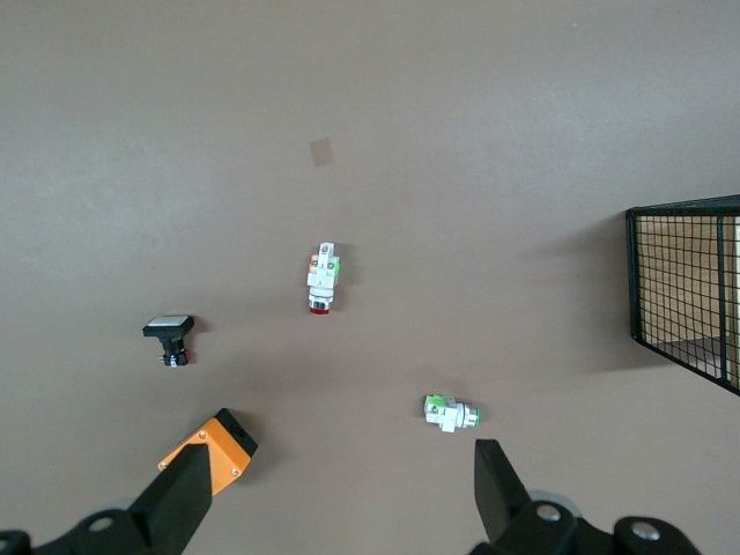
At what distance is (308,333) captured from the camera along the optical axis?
0.56m

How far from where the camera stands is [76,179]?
21.29 inches

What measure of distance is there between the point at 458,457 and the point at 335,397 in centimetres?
17.4

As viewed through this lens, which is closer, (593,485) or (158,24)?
(158,24)

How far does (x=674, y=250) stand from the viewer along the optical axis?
450 millimetres

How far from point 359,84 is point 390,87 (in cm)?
3.5

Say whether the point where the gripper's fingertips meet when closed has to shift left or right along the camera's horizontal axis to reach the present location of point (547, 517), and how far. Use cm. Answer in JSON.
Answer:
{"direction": "right", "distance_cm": 5.0}

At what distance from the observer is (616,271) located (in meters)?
0.52

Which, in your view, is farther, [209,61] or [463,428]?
[463,428]

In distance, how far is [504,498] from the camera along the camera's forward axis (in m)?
0.12

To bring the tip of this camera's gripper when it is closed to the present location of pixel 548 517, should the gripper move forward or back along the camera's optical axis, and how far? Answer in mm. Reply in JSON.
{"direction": "back", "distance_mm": 62}

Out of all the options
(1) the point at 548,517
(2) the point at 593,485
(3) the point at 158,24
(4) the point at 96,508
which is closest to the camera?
(1) the point at 548,517

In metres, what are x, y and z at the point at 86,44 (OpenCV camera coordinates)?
(-0.333, -0.276, 0.515)

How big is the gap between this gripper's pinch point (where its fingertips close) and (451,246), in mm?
392

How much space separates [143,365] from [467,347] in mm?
413

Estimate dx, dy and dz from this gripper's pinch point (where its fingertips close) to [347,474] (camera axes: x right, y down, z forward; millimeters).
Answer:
(-24, 189, 419)

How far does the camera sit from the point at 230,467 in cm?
52.2

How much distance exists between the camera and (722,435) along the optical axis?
1.788ft

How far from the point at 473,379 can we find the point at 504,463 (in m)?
0.43

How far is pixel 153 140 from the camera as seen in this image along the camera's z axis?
1.733ft

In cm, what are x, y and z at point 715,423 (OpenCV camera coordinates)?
(41.8, 17.3, 54.3)

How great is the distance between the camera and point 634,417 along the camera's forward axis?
0.55 meters

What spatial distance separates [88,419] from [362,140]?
1.673ft

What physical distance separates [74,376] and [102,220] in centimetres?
21.1

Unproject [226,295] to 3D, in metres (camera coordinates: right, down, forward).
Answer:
(-0.182, 0.016, 0.554)

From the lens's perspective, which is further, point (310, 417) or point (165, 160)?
point (310, 417)

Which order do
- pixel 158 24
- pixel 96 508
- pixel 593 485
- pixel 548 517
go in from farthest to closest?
pixel 96 508, pixel 593 485, pixel 158 24, pixel 548 517
